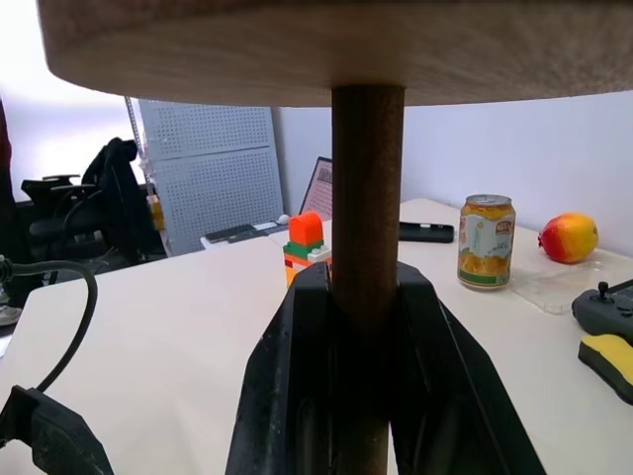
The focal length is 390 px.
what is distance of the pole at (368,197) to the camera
About 6.7 centimeters.
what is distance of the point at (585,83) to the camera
About 7.0 centimeters.
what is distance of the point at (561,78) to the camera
About 6.6 centimeters.
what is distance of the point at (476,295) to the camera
About 50.1 centimeters.
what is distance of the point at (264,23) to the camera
About 4.1 centimeters.
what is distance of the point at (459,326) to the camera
About 6.7 centimeters.
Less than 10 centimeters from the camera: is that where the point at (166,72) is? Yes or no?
Yes.
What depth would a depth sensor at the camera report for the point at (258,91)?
About 7.0 centimeters.
